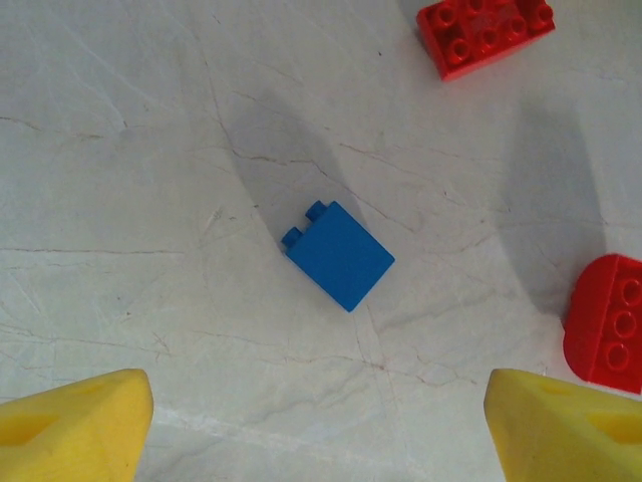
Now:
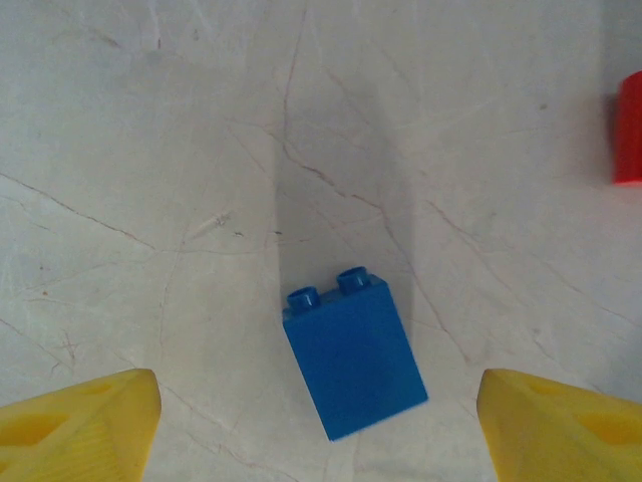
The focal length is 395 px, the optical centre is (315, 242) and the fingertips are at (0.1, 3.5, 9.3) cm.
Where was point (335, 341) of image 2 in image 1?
[322, 250]
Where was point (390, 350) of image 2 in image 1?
[358, 240]
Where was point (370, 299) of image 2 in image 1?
[331, 215]
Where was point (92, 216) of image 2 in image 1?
[135, 250]
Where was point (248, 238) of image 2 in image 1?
[239, 218]
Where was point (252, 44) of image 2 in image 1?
[183, 98]
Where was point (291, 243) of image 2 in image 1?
[267, 209]
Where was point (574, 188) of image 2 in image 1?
[423, 94]
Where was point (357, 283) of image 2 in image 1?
[319, 210]
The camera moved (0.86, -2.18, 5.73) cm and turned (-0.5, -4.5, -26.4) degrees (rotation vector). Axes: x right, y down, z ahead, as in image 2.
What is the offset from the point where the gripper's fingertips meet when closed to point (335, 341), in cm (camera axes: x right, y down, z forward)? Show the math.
In image 1: (322, 250)
Lens distortion: small
Corrected for the turn = (322, 250) rotated by (0.5, 4.5, 26.4) degrees = (349, 256)
Shift in y = 256 − 341 = -85 px
Pixels from centre = 256 − 242 = 14 px
Depth = (focal length × move down − pixels from centre × move ahead) / shift = (395 × (-2.18) − 14 × 5.73) / (-85) = (-861.1 − 80.22) / (-85) = -941.32 / (-85) = 11.1 cm
Right of the camera = (x − centre x) × depth / focal length = (335 − 315) × 11.1 / 395 = 0.6 cm
Down from the camera = (y − centre y) × depth / focal length = (341 − 242) × 11.1 / 395 = 2.8 cm
From the fingertips = (right, down, depth) − fingertips = (0.6, 2.8, 11.1) − (0.1, 3.5, 9.3) = (0.5, -0.7, 1.8) cm
Between the fingers? no
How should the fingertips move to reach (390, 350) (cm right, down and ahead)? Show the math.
In image 1: (358, 240)
Lens distortion: small
Corrected for the turn = (358, 240) rotated by (0.5, 4.5, 26.4) degrees = (386, 263)
Shift in y = 263 − 350 = -87 px
Pixels from centre = 263 − 242 = 21 px
Depth = (focal length × move down − pixels from centre × move ahead) / shift = (395 × (-2.18) − 21 × 5.73) / (-87) = (-861.1 − 120.33) / (-87) = -981.43 / (-87) = 11.3 cm
Right of the camera = (x − centre x) × depth / focal length = (390 − 315) × 11.3 / 395 = 2.1 cm
Down from the camera = (y − centre y) × depth / focal length = (350 − 242) × 11.3 / 395 = 3.1 cm
From the fingertips = (right, down, depth) − fingertips = (2.1, 3.1, 11.3) − (0.1, 3.5, 9.3) = (2.0, -0.4, 2.0) cm
Between the fingers? no
